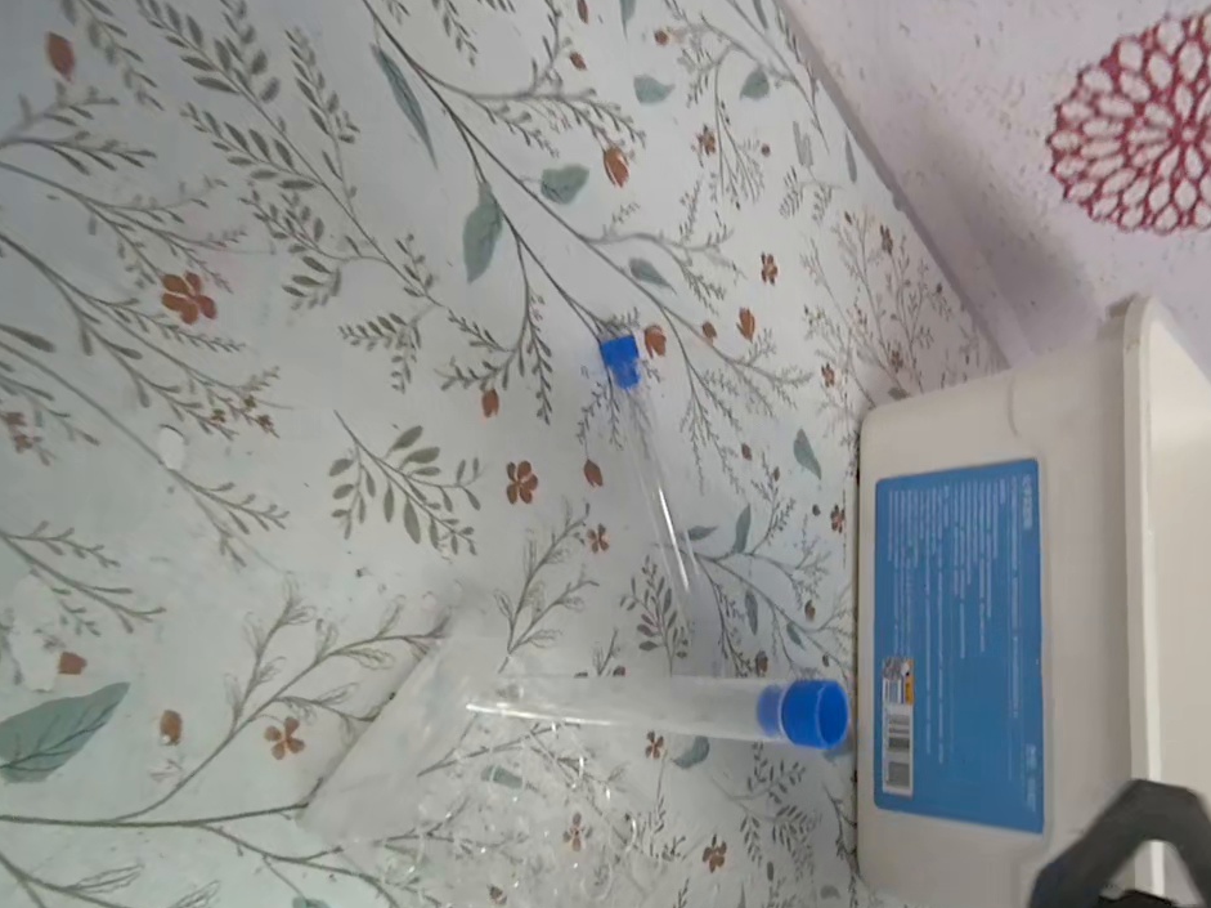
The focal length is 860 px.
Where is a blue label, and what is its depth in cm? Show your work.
Pixel: (959, 523)
Edge pixels: (875, 649), (1041, 647)
Size in pixels = sqrt((1041 - 875)^2 + (649 - 647)^2) = 166 px
Physical size ≈ 9.5 cm
Depth = focal length * physical size / size in pixels = 860 * 9.5 / 166 = 49.2 cm
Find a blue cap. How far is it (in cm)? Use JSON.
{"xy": [804, 711], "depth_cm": 20.7}
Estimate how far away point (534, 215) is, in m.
0.357
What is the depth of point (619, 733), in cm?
38.0
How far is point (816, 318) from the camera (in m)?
0.517
